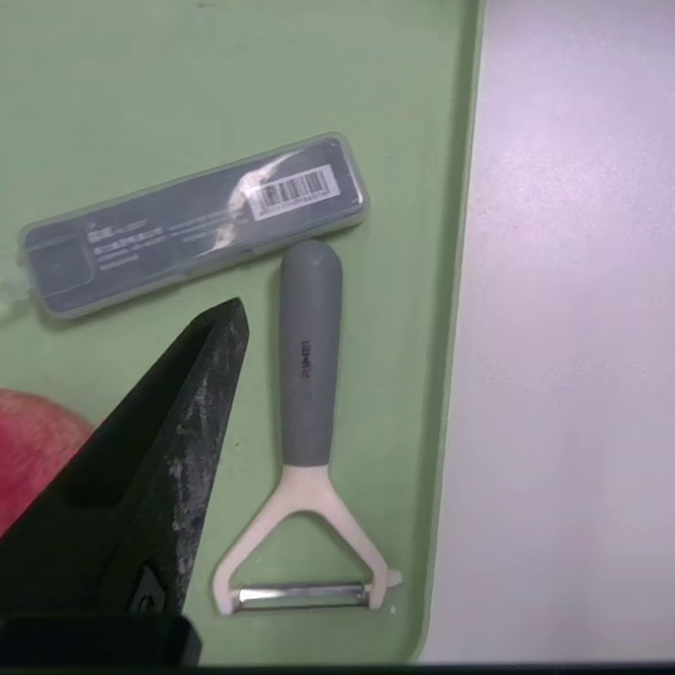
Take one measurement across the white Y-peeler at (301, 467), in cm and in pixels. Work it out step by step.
Real size: about 14.1 cm
Edge pixels: (293, 245), (307, 608)
Size in the image = sqrt((307 - 293)^2 + (608 - 245)^2) = 363 px
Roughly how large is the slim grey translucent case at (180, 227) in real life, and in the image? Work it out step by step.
Real size: about 12.6 cm
Edge pixels: (29, 278), (357, 169)
Size in the image = sqrt((357 - 29)^2 + (278 - 169)^2) = 346 px
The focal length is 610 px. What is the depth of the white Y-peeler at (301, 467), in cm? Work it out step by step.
Depth = focal length * real size / size in the image = 610 * 14.1 / 363 = 23.7 cm
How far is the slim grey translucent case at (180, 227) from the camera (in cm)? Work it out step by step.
Depth = focal length * real size / size in the image = 610 * 12.6 / 346 = 22.2 cm
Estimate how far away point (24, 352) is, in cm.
22.6
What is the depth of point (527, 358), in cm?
26.0
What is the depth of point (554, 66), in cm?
27.0
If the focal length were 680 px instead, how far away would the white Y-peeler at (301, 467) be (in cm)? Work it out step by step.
Depth = focal length * real size / size in the image = 680 * 14.1 / 363 = 26.4 cm
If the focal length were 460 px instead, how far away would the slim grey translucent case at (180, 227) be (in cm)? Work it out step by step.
Depth = focal length * real size / size in the image = 460 * 12.6 / 346 = 16.8 cm
